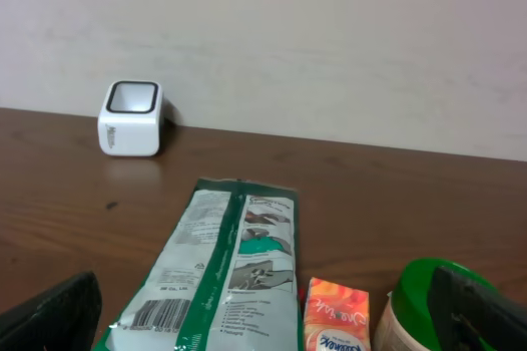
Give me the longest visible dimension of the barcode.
3.7 cm
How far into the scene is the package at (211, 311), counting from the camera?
23.6 cm
